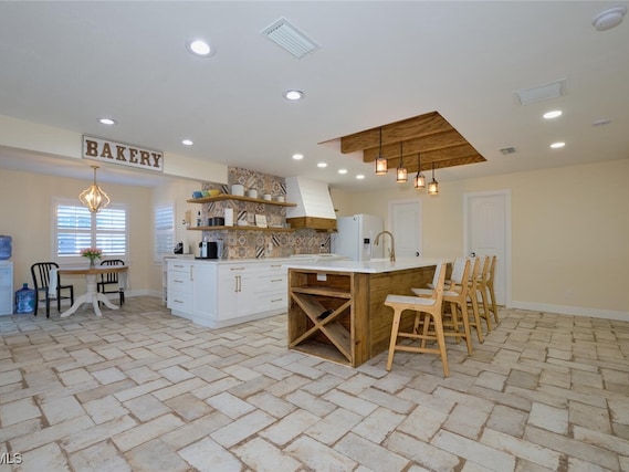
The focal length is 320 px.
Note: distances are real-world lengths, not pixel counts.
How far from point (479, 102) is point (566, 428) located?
102 inches

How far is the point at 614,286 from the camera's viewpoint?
16.9 feet

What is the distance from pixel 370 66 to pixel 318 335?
2.74m

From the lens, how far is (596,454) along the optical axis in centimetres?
186

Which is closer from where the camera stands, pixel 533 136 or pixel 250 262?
pixel 533 136

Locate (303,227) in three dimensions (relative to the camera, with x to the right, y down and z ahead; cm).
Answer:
(-22, -16, 593)

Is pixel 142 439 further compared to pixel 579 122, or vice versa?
pixel 579 122

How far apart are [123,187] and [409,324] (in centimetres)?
672

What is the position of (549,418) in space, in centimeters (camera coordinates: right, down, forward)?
(157, 123, 222)

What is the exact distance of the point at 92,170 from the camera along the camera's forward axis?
5.68 m

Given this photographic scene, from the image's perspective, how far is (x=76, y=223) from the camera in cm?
644

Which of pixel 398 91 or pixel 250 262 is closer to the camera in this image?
pixel 398 91

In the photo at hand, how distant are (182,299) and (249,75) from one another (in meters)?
3.74

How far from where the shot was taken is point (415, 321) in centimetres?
398

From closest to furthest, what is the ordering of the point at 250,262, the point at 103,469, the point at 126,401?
the point at 103,469, the point at 126,401, the point at 250,262

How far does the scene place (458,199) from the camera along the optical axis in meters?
6.57

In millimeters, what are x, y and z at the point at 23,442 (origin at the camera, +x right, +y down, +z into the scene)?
(-1723, 1223, 1802)

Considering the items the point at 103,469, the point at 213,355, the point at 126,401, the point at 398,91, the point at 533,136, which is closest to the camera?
the point at 103,469

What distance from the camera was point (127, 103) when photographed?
9.31 ft

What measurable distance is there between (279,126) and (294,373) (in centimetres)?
253

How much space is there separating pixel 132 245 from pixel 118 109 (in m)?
5.12

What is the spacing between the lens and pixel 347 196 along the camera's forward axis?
8.22m

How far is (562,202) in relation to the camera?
5526 millimetres
